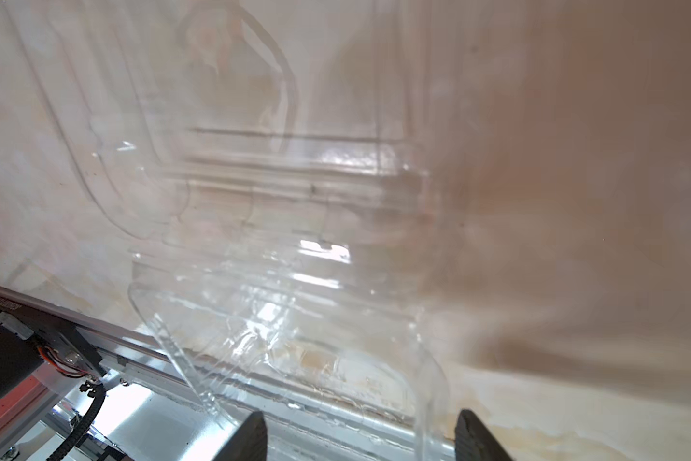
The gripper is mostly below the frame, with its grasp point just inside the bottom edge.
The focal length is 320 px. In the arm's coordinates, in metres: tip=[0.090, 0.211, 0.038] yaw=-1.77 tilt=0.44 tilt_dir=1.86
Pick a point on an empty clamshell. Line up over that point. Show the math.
Empty clamshell: pixel (293, 293)
Where the gripper would land: (391, 346)
Error right in the picture ≈ -0.039 m
Error up in the picture ≈ 0.011 m
Picture right, in the arm's axes = (cos(yaw), sin(yaw)) = (cos(-1.77), sin(-1.77)) = (-0.198, -0.980)
Picture up, in the arm's axes = (-sin(yaw), cos(yaw)) = (0.980, -0.198)
Move = error right * picture right + error up * picture up = -0.039 * (-0.198, -0.980) + 0.011 * (0.980, -0.198) = (0.019, 0.036) m
New position = tip + move = (0.090, 0.211) + (0.019, 0.036) = (0.109, 0.247) m
Distance to move = sqrt(0.019^2 + 0.036^2) = 0.041 m
Already lined up (within 0.02 m)? 0.041 >= 0.02, so no
